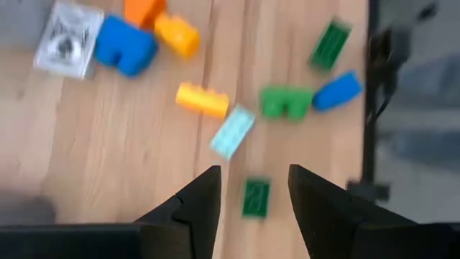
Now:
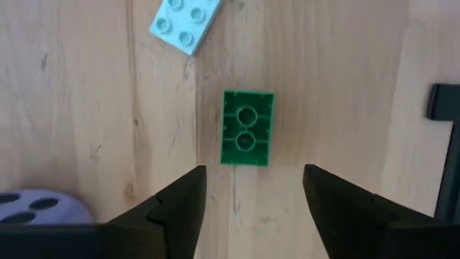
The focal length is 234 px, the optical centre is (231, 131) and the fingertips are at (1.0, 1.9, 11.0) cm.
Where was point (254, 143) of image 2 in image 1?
[259, 205]
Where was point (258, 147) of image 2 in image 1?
[261, 208]
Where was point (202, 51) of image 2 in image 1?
[234, 158]
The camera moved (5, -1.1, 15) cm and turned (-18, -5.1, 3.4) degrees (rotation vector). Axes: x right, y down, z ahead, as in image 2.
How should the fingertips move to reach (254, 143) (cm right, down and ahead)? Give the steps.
Same point in image 1: (259, 205)
Lens distortion: small
With the camera's turn undone = (259, 205) rotated by (18, 5.1, -3.4) degrees = (281, 127)
Parallax in x = 281 - 254 = 27 px
Pixels from centre = 281 - 231 = 50 px
Depth = (focal length * move right - pixels from centre * move ahead) / parallax = (234 * 5 - 50 * 15) / 27 = (1170 - 750) / 27 = 420 / 27 = 15.6 cm
Right of the camera = (x - centre x) * depth / focal length = (254 - 231) * 15.6 / 234 = 1.5 cm
Down from the camera = (y - centre y) * depth / focal length = (143 - 131) * 15.6 / 234 = 0.8 cm
Offset = (right, down, depth) - fingertips = (1.5, 0.8, 15.6) - (1.0, 1.9, 11.0) = (0.5, -1.1, 4.6) cm
Is that point where the fingertips would close? no
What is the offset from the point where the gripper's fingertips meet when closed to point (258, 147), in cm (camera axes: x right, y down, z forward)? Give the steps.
Same point in image 1: (261, 208)
Lens distortion: small
With the camera's turn undone = (261, 208) rotated by (18, 5.1, -3.4) degrees = (283, 130)
Parallax in x = 283 - 258 = 25 px
Pixels from centre = 283 - 231 = 52 px
Depth = (focal length * move right - pixels from centre * move ahead) / parallax = (234 * 5 - 52 * 15) / 25 = (1170 - 780) / 25 = 390 / 25 = 15.6 cm
Right of the camera = (x - centre x) * depth / focal length = (258 - 231) * 15.6 / 234 = 1.8 cm
Down from the camera = (y - centre y) * depth / focal length = (147 - 131) * 15.6 / 234 = 1.1 cm
Offset = (right, down, depth) - fingertips = (1.8, 1.1, 15.6) - (1.0, 1.9, 11.0) = (0.8, -0.8, 4.6) cm
Is that point where the fingertips would close? no
